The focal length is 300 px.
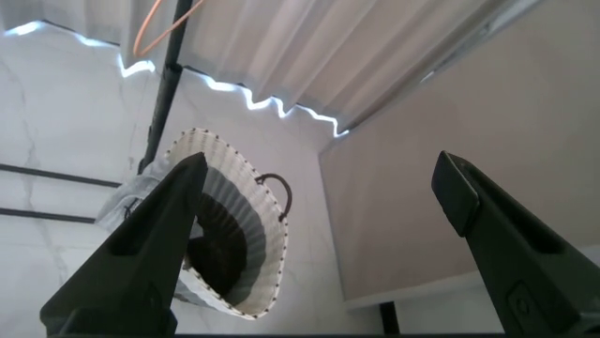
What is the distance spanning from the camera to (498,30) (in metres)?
1.09

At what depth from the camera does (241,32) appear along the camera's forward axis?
51.50 inches

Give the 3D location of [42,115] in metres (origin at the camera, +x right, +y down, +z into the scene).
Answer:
(-0.925, -0.197, 1.088)

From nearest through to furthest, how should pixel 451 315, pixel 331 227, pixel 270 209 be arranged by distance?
pixel 270 209, pixel 451 315, pixel 331 227

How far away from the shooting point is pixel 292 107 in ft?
5.88

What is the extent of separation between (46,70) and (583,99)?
182.7 centimetres

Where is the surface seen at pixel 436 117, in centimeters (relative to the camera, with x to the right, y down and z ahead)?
(55.7, -20.7, 121.8)

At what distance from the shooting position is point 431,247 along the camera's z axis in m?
1.11

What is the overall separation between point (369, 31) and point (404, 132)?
1.581 feet

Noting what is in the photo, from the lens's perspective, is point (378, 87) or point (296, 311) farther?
point (378, 87)

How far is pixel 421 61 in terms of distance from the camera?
1462 millimetres

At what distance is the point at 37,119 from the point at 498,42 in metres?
1.68

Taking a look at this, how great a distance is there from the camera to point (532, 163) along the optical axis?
924 mm

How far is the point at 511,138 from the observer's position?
3.237 ft

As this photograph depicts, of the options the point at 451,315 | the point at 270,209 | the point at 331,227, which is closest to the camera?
the point at 270,209

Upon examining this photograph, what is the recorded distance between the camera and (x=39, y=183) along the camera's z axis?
99.2 cm

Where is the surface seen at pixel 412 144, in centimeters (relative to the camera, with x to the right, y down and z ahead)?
(47.8, -10.6, 127.4)

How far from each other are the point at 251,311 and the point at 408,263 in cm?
67.1

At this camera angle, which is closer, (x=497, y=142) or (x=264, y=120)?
(x=497, y=142)

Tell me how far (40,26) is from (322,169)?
140.0cm

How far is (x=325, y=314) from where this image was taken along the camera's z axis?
1287 mm

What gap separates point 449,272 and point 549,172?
440mm

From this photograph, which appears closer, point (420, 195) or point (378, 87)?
point (420, 195)
